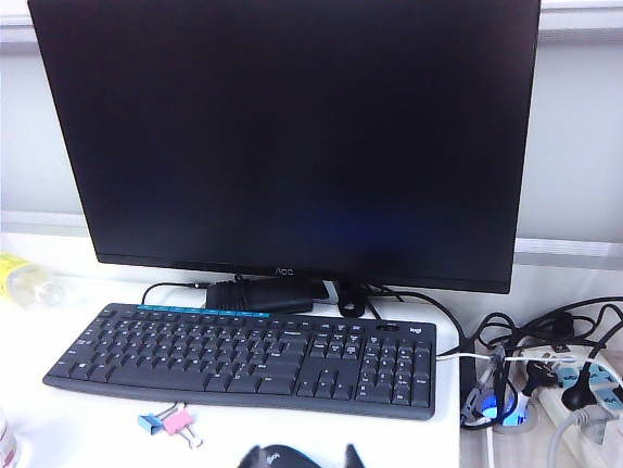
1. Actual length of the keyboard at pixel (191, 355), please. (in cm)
43.3 cm
